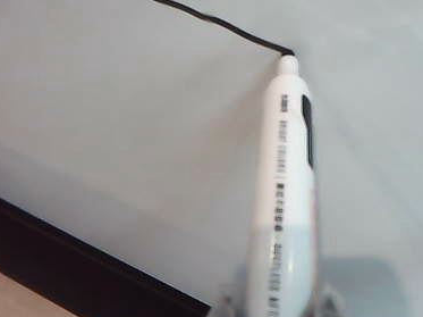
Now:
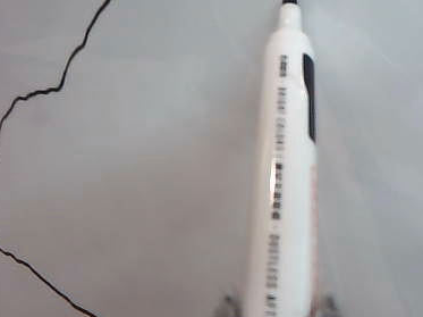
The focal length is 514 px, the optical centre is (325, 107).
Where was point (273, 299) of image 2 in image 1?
moved
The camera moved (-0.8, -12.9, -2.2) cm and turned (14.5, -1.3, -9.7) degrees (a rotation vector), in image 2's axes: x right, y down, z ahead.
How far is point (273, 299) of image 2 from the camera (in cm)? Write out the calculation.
Same point in image 1: it moved, so can't triangulate
Depth ≈ 8.7 cm
